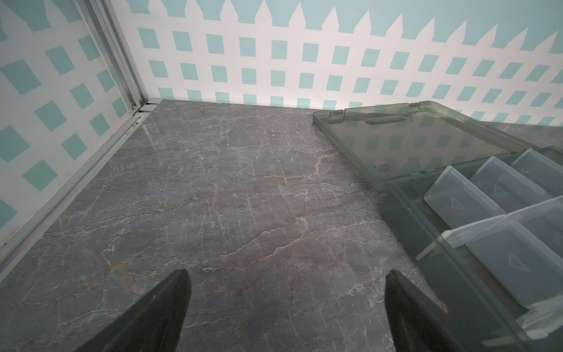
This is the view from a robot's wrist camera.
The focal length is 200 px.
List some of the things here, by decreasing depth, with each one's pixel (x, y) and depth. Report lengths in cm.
1. clear plastic compartment bin: [512, 191], 22.9 cm
2. clear plastic compartment bin: [459, 202], 22.0 cm

